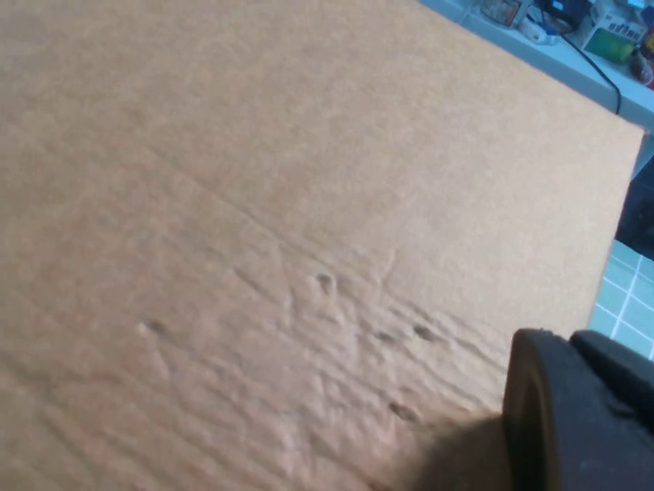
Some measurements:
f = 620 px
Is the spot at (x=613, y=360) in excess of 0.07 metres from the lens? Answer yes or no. Yes
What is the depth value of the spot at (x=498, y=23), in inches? 38.8 inches
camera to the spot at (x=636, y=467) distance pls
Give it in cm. 7.3 centimetres
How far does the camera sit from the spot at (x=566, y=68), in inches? 37.0 inches
